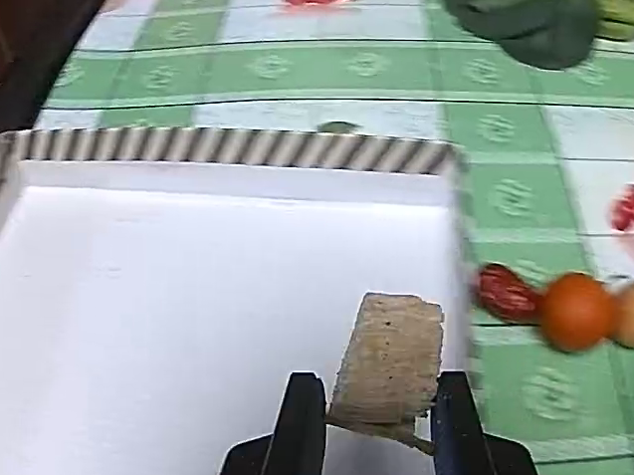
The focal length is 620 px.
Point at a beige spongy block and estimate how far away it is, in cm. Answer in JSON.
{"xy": [391, 357], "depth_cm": 11.4}
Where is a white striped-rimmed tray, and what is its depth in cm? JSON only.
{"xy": [207, 153], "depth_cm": 27.0}
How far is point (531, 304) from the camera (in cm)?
23.5
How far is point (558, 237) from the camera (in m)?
0.27
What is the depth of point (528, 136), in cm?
31.5
